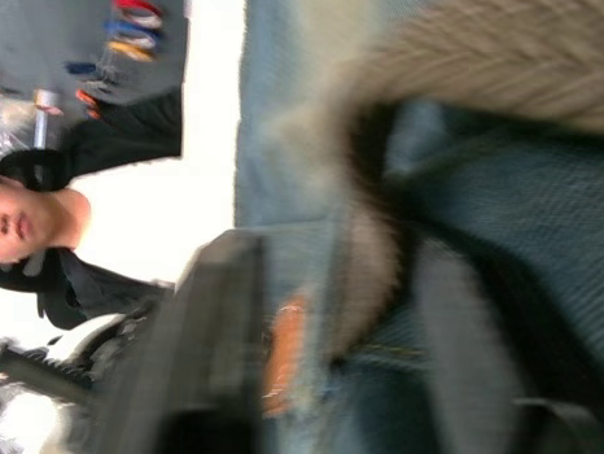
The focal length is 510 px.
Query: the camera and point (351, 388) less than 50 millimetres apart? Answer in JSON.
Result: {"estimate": false}
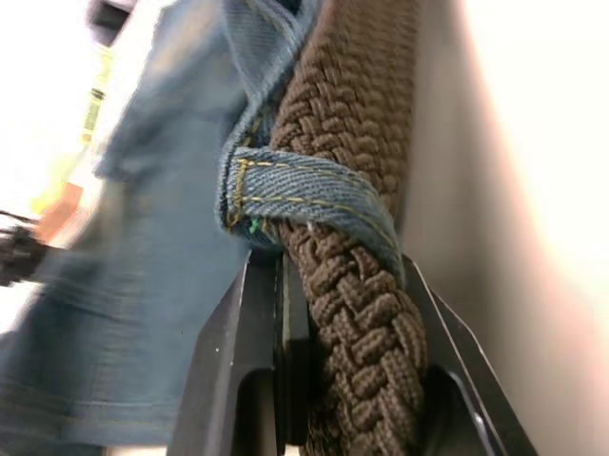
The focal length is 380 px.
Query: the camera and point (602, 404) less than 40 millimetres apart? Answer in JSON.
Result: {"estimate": false}
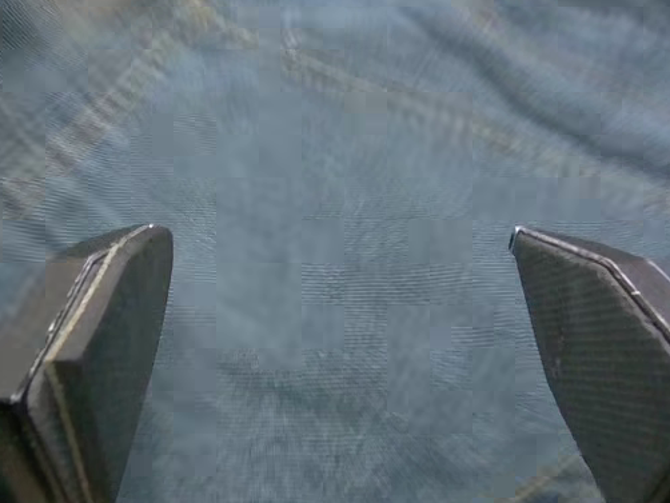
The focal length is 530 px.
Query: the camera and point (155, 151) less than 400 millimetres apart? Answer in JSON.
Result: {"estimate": true}
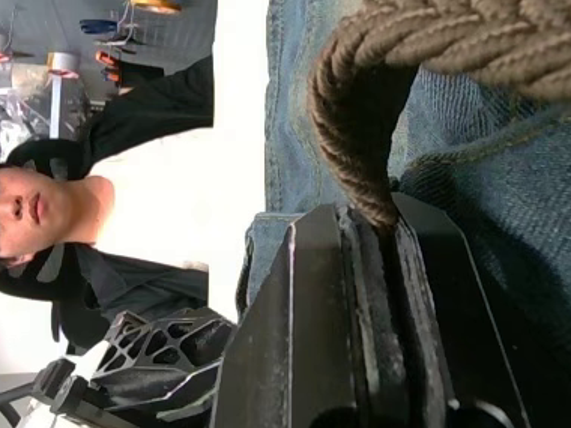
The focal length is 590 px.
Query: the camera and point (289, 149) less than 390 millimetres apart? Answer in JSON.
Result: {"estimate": true}
